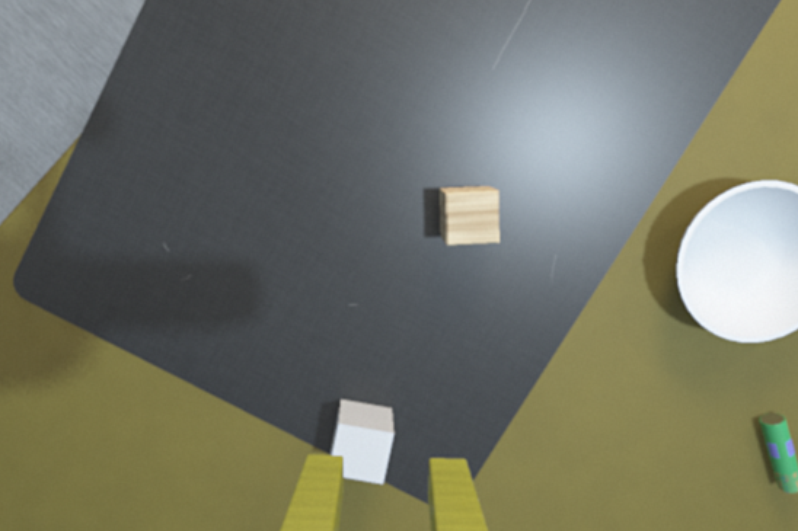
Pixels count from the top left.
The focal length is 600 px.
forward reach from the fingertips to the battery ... 8.9 inches.
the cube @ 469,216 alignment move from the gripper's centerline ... 1.7 inches to the right, 0.6 inches up.
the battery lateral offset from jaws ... 9.7 inches to the right.
